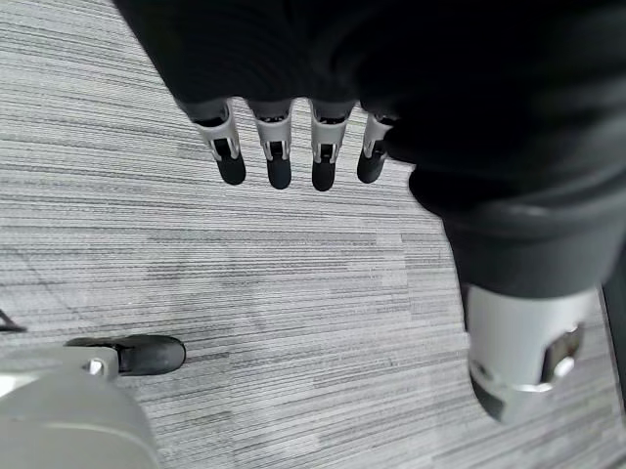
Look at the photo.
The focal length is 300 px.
Operator: How far back from the lens is the spot at pixel column 459, row 438, in cm? Leave out the unit.
Robot: 78.9
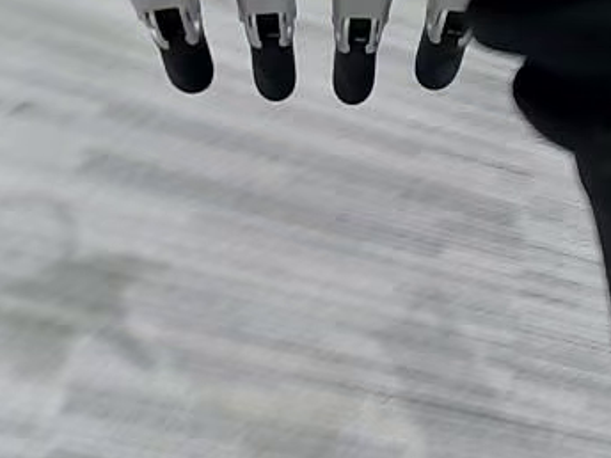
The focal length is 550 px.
Operator: How far back from the lens is the spot at pixel column 217, row 137, in cm? Leave out the unit.
Robot: 67.0
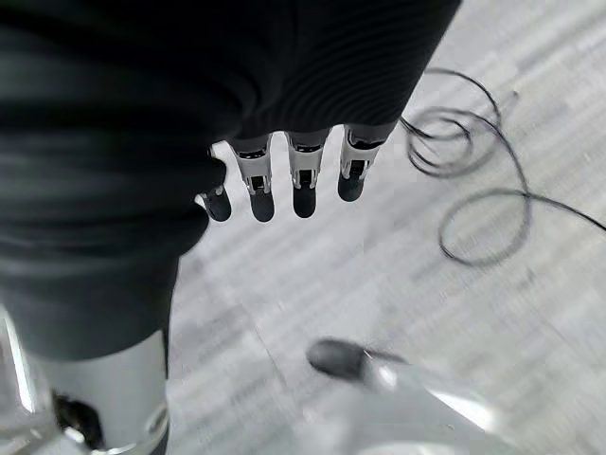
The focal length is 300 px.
Operator: How far back from the lens is the spot at pixel column 582, row 361, in cm? Leave out the unit.
Robot: 53.3
